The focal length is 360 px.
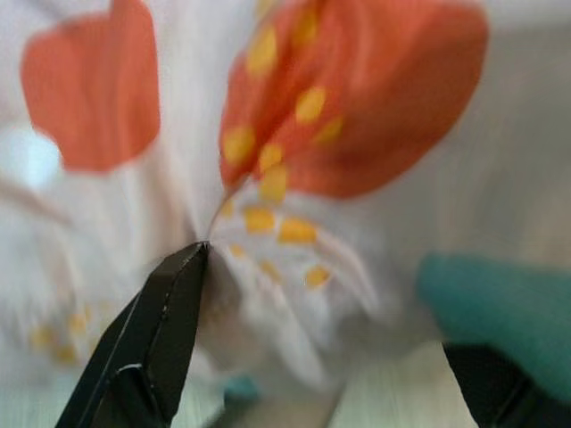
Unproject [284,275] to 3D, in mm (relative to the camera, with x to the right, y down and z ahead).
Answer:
(0, 16, 89)

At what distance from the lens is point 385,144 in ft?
0.25

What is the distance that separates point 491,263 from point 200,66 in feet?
0.25

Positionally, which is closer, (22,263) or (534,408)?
(534,408)

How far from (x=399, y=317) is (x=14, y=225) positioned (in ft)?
0.36

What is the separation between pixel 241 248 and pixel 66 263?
0.06 meters

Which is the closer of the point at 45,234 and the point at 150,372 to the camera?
the point at 150,372

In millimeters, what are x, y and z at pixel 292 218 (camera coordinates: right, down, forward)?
(2, 2, 85)

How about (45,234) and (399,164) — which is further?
(45,234)

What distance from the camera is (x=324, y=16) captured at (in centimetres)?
7.0

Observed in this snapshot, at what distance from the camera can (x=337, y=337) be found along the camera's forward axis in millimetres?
88

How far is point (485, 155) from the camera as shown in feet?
0.24

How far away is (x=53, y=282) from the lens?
0.11 metres

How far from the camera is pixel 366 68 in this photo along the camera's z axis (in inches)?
2.75

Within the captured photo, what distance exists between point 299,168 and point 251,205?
16mm

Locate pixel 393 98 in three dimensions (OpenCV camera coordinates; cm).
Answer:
(2.1, -2.2, 7.1)

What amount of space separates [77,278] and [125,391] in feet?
0.18

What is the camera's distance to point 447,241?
0.08 metres

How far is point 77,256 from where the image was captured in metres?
0.11

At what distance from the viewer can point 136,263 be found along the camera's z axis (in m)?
0.10

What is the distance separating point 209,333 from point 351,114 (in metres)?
0.07
